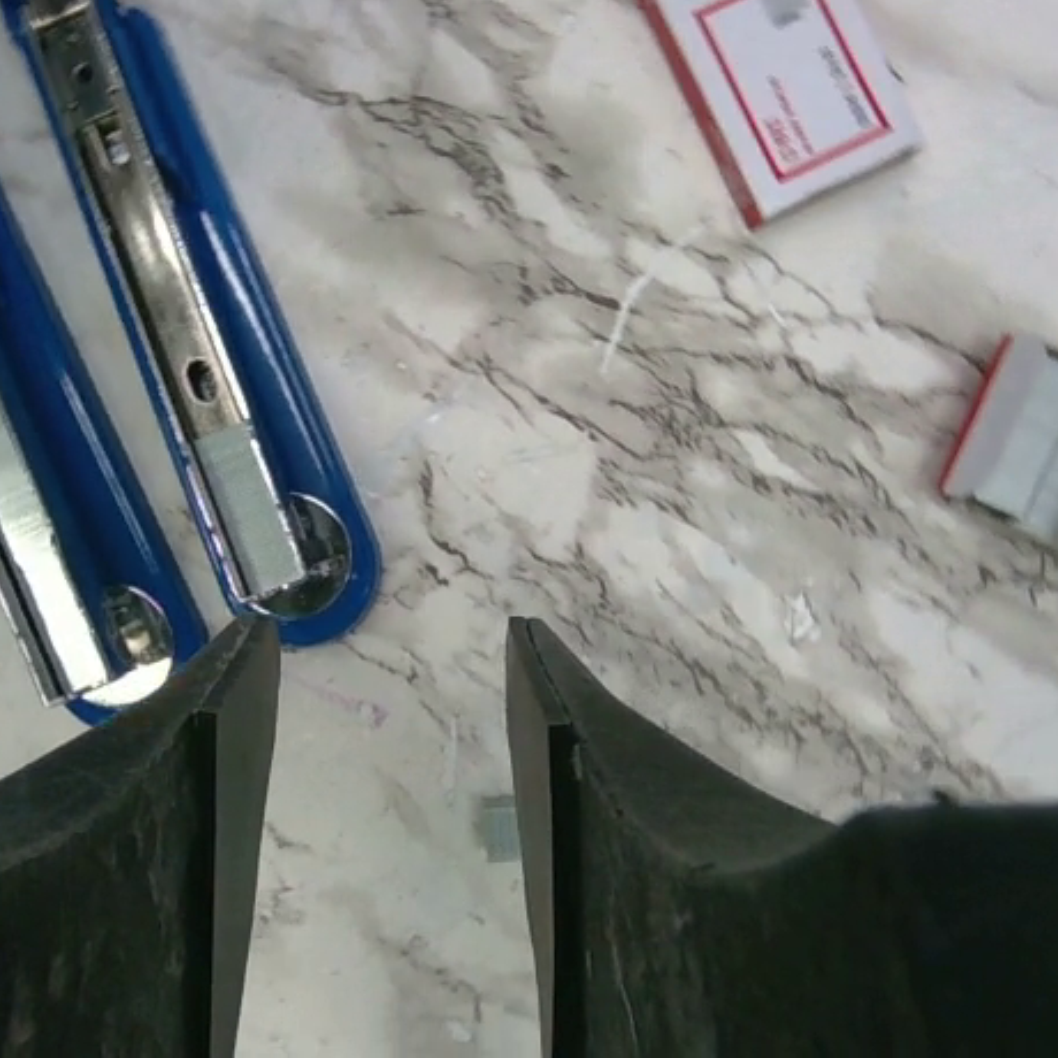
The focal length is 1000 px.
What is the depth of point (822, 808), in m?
0.227
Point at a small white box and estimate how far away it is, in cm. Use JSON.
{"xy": [794, 90], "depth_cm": 21.7}
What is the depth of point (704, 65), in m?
0.219
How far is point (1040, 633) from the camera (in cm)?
22.4
